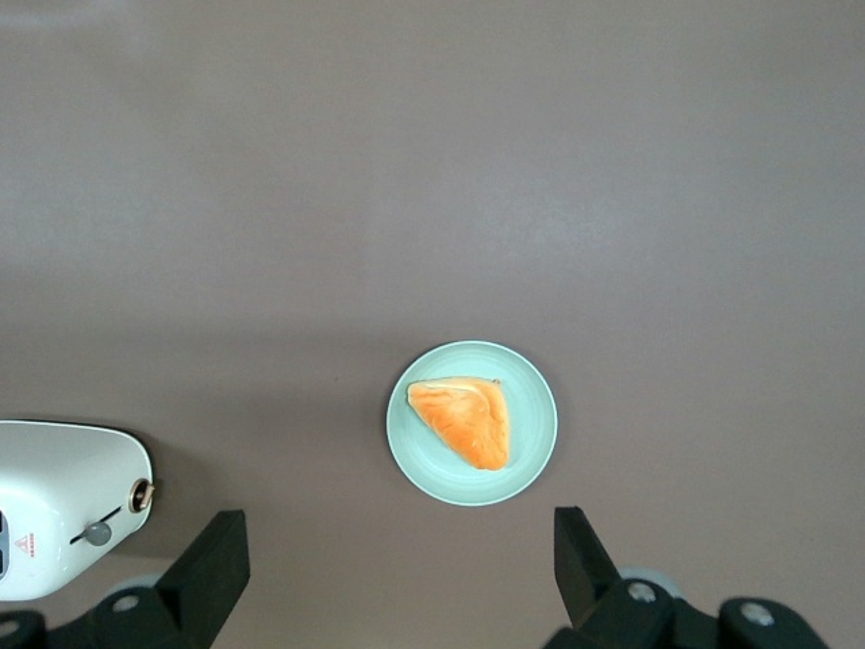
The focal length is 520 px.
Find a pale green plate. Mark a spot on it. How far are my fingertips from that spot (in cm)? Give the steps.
Where the fingertips would meet: pixel (405, 504), depth ≈ 15.5 cm
Pale green plate: pixel (427, 463), depth ≈ 63.2 cm
Forward = object depth − fingertip depth = 63.2 − 15.5 = 47.7 cm
Right of the fingertips ≈ -0.3 cm
Down from the fingertips ≈ 11.3 cm
Total distance = √(forward² + right² + down²) = √(47.7² + (-0.3)² + 11.3²) = 49.0 cm
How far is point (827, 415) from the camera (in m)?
0.631
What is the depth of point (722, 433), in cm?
63.5
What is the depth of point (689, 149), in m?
0.602
